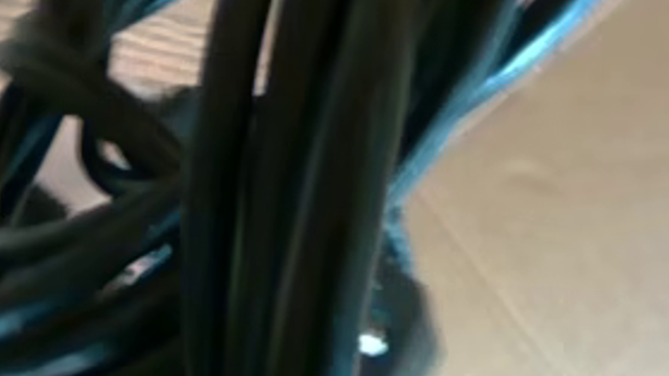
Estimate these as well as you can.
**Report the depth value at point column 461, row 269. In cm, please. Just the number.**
92.5

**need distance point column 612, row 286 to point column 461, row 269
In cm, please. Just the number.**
15.9

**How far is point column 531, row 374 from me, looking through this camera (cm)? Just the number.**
89.2

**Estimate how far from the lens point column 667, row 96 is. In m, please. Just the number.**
0.852

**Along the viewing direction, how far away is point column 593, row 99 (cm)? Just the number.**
88.0

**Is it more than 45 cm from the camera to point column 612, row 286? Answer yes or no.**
yes

